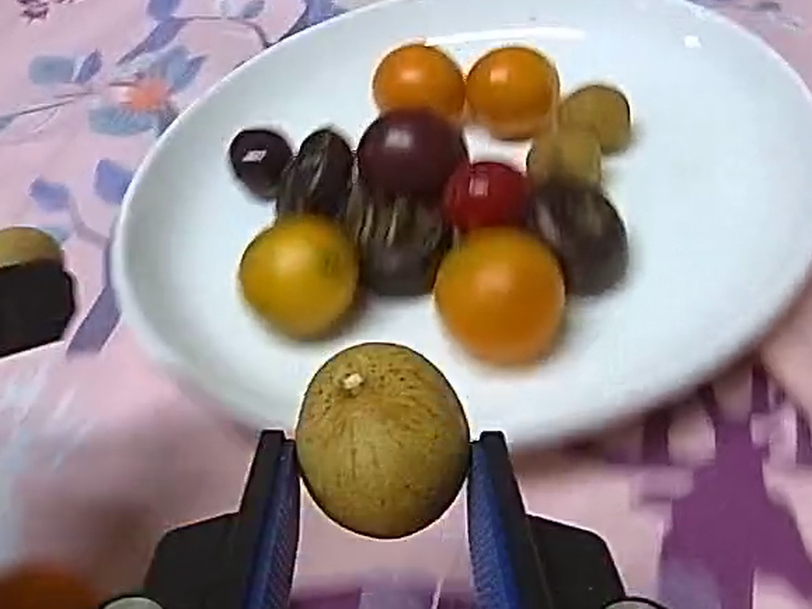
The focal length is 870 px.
[request] Would shoving the white oval plate located at (725,180) rightward bring it closer to the middle of the picture?
[reply] No
[request] Is `depth(the dark round fruit located at (406,155)) - depth(the yellow fruit located at (382,439))` negative or positive?
[reply] Positive
[request] If the centre marker had to be moved to sit on the white oval plate located at (725,180), should the marker go right or left?
[reply] Right
